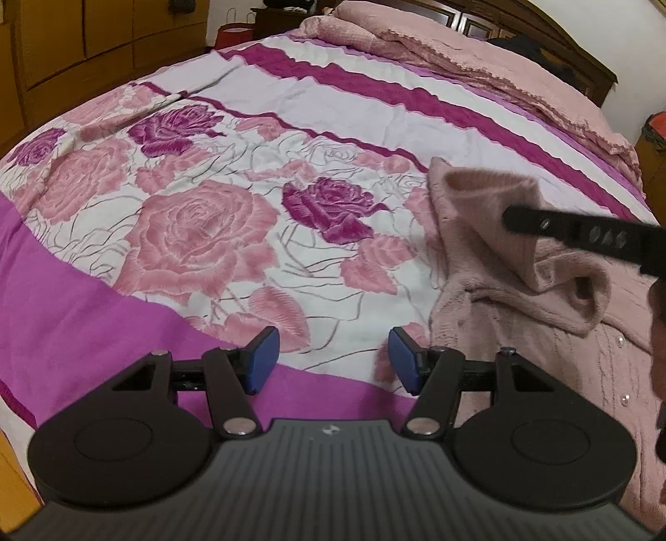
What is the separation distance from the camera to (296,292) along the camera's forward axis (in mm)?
198

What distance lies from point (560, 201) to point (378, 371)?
44.8 centimetres

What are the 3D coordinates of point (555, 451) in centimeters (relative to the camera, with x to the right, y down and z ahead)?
(4.5, 3.9, 4.1)

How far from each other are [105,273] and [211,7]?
2.72m

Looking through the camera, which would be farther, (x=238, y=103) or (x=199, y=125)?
(x=238, y=103)

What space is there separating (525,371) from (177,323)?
17.4 centimetres

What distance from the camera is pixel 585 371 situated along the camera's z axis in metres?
0.19

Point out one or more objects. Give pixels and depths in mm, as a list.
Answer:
- sleeve (491, 208): 194 mm
- red bag (232, 33): 1468 mm
- small pink knitted cardigan (554, 332): 214 mm
- pink blanket (457, 53): 891 mm

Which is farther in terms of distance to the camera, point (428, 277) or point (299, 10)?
point (299, 10)

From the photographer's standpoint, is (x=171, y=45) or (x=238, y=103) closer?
(x=238, y=103)

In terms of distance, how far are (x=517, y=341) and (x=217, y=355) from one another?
0.21 meters

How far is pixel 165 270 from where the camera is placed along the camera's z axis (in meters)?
0.19

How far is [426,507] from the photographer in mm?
37

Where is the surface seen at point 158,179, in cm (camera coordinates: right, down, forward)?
(-15.6, -7.3, 24.3)

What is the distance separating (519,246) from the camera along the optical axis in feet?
0.64

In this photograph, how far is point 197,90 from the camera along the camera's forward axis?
0.39 meters

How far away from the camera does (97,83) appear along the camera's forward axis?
4.014 feet

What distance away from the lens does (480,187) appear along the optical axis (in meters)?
0.20
